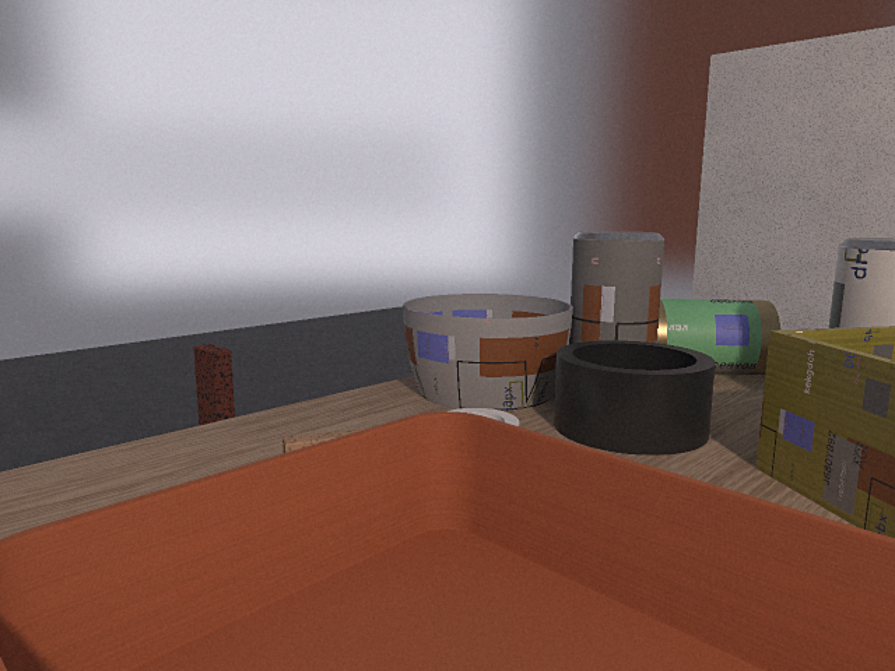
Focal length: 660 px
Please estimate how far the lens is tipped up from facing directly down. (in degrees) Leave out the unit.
79
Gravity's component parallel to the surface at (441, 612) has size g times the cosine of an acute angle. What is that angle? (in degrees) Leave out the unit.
90
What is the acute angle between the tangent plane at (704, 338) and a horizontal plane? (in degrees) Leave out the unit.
83
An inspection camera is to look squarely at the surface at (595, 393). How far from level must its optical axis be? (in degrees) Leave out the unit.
0
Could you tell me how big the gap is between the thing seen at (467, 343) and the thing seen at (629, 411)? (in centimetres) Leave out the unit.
1.1
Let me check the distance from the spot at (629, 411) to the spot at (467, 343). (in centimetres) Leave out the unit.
11.7
